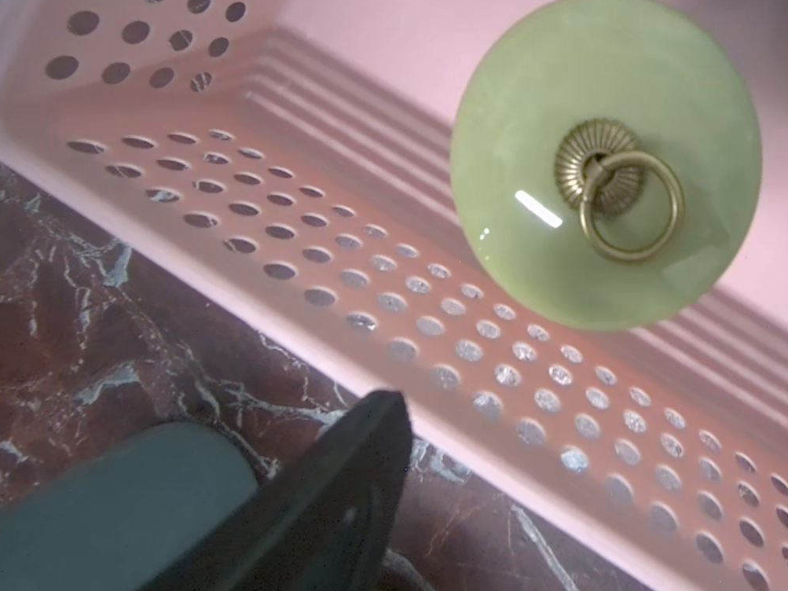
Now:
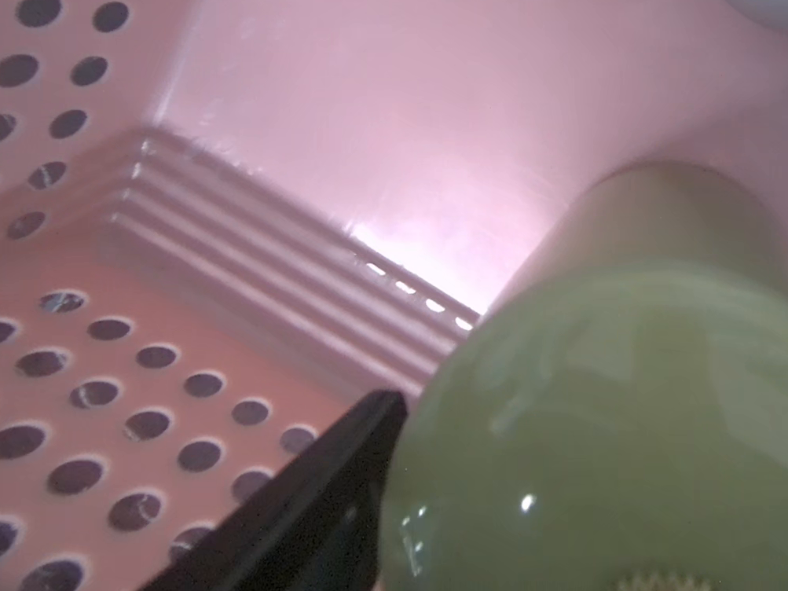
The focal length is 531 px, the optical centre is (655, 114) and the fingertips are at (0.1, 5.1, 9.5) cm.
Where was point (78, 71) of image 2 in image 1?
out of view
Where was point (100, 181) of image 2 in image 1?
[245, 64]
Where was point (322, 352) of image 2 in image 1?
[388, 191]
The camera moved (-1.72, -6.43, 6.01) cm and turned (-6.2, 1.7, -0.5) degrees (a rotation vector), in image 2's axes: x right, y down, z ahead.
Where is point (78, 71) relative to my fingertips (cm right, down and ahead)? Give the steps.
In image 1: out of view, so can't triangulate
Depth by eye ≈ 13.6 cm
Right of the camera ≈ -14.9 cm
Down from the camera ≈ -1.0 cm
From the fingertips = (right, down, depth) - fingertips = (-14.9, -1.0, 13.6) - (0.1, 5.1, 9.5) = (-15.0, -6.1, 4.1) cm
Is that point where the fingertips would close? no
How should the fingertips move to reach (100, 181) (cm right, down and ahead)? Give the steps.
In image 1: (245, 64)
Lens distortion: small
Corrected for the turn = (245, 64) rotated by (6.2, -1.7, 0.5) degrees = (213, -1)
Parallax in y = -1 - 181 = -182 px
Pixels from centre = -1 - 114 = -115 px
Depth = (focal length * move down - pixels from centre * move ahead) / parallax = (531 * (-6.43) - (-115) * 6.01) / (-182) = (-3414.33 - (-691.15)) / (-182) = -2723.18 / (-182) = 15.0 cm
Right of the camera = (x - centre x) * depth / focal length = (100 - 655) * 15.0 / 531 = -15.7 cm
Down from the camera = (y - centre y) * depth / focal length = (181 - 114) * 15.0 / 531 = 1.9 cm
From the fingertips = (right, down, depth) - fingertips = (-15.7, 1.9, 15.0) - (0.1, 5.1, 9.5) = (-15.8, -3.2, 5.5) cm
Is that point where the fingertips would close? no
